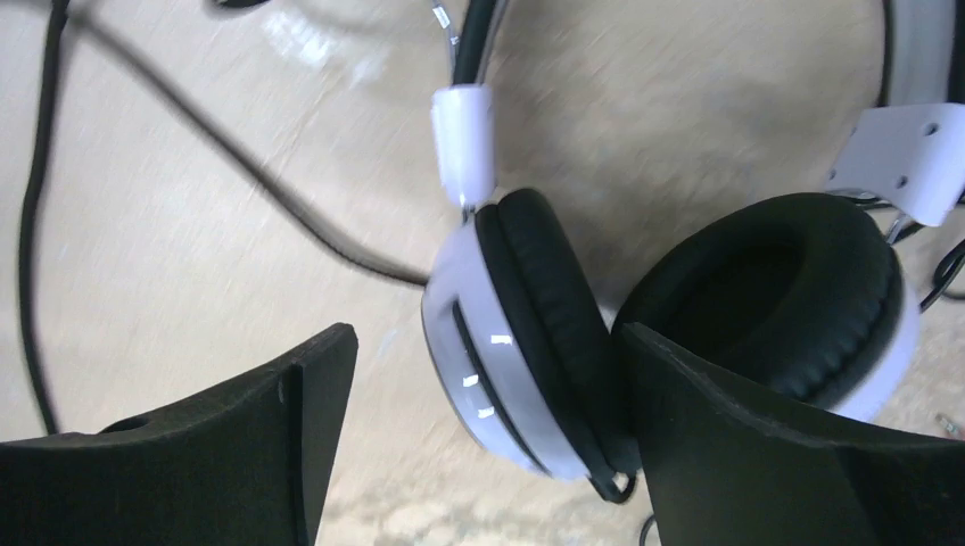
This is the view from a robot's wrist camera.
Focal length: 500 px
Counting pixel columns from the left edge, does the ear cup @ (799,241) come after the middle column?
yes
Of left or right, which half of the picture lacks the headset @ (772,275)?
left
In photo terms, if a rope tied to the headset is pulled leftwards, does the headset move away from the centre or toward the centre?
toward the centre
